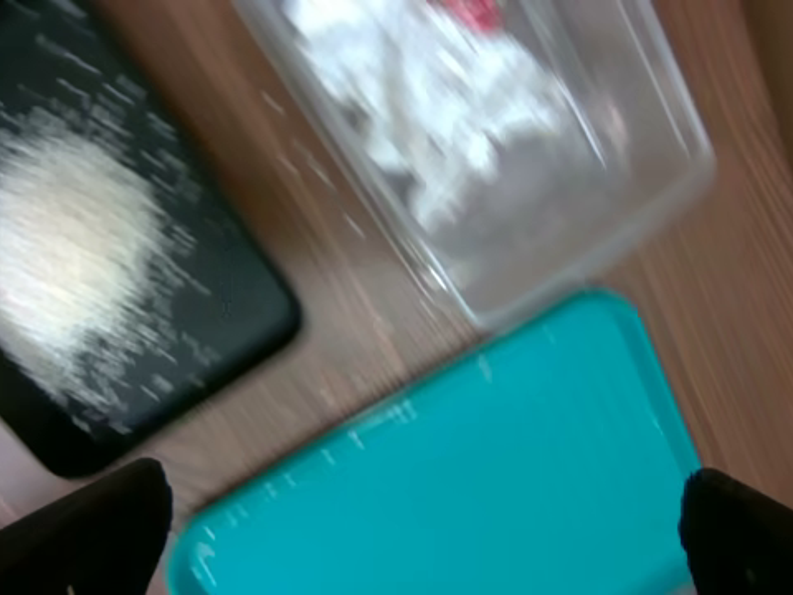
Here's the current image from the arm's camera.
Depth-wise, along the approach, the teal tray at <494, 486> lies in front of the fingers by 26.2 centimetres.
Looking through the wrist camera, the vertical separation between the gripper's forward line and the black tray at <2, 60> is 6.1 centimetres up.
In the left-right direction, the teal tray at <494, 486> is displaced from the claw by 5.5 centimetres to the right.
With respect to the fingers, the black tray at <2, 60> is located on the left.
